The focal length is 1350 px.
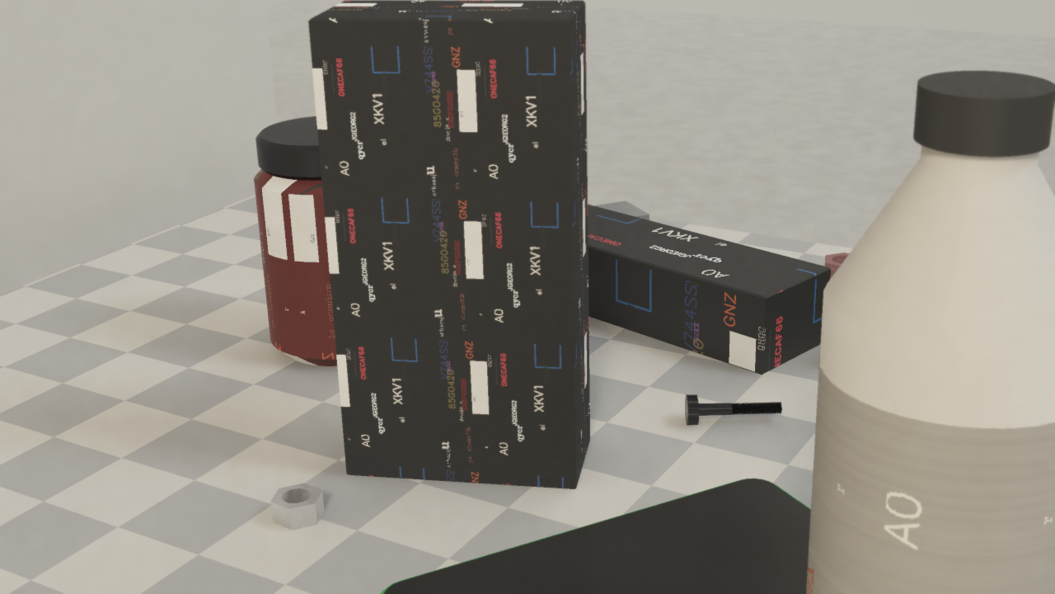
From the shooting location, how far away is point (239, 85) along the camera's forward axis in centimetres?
88.7

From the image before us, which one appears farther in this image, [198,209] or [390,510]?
[198,209]

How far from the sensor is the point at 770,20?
16.885 feet

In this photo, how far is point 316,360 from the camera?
593 millimetres

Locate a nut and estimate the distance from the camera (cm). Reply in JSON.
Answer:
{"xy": [297, 506], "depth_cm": 46.6}

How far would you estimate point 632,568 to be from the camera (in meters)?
0.425

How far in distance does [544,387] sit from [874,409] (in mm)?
181

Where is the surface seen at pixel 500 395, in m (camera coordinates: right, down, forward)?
(-0.010, 0.035, 0.480)

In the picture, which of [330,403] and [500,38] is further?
[330,403]

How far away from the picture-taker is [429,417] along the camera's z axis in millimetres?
488

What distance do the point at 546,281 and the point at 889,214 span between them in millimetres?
166

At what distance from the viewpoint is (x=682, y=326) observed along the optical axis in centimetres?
60.2

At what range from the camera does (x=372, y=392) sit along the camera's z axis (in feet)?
1.602

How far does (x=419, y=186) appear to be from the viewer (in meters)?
0.457

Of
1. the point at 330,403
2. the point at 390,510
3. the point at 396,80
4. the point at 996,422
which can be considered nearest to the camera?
the point at 996,422

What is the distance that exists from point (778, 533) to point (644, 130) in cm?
321.5

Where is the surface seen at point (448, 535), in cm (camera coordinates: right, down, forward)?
(-2.7, 8.2, 46.2)

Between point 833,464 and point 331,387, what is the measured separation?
295 mm
